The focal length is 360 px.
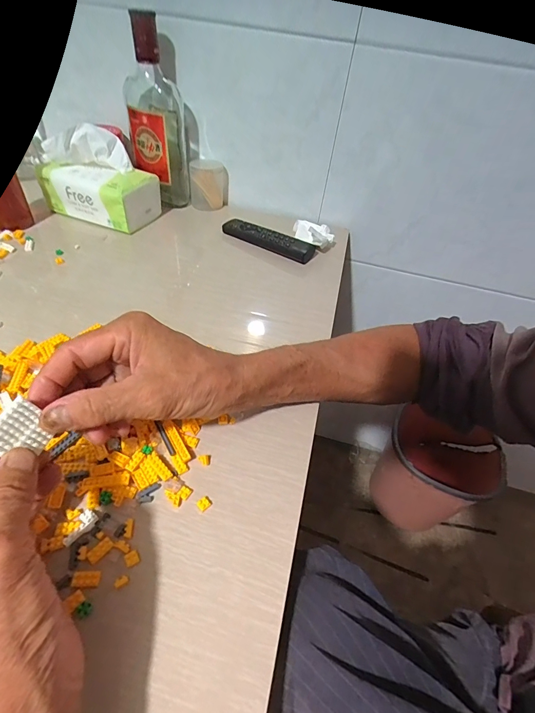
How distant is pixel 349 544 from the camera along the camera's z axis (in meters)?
0.845

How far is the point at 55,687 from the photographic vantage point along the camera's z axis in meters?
0.147

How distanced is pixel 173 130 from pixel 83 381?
484 millimetres

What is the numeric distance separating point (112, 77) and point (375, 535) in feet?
3.382

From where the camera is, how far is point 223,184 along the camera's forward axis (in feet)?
2.016

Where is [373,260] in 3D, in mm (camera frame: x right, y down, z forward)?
(195, -178, 668)

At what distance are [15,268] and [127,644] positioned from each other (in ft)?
1.461

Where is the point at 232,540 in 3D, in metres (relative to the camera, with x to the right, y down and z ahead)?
(-0.025, 0.129, 0.253)

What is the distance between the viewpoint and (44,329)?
38.8cm

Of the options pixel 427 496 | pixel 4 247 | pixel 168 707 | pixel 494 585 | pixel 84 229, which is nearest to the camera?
pixel 168 707

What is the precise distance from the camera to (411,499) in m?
0.773

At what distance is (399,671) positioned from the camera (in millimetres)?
252

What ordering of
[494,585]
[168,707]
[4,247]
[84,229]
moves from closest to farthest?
[168,707] → [4,247] → [84,229] → [494,585]

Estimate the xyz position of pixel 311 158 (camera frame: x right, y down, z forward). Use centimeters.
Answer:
(7.0, -31.1, 56.6)

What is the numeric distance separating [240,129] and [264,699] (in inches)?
26.03

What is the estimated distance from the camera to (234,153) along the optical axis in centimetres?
60.0

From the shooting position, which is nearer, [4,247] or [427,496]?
[4,247]

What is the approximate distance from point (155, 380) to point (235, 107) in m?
0.506

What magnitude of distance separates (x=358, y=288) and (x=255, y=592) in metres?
0.590

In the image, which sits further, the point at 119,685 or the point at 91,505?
the point at 91,505

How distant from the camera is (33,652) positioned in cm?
14.5

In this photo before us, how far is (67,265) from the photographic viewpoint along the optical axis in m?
0.474
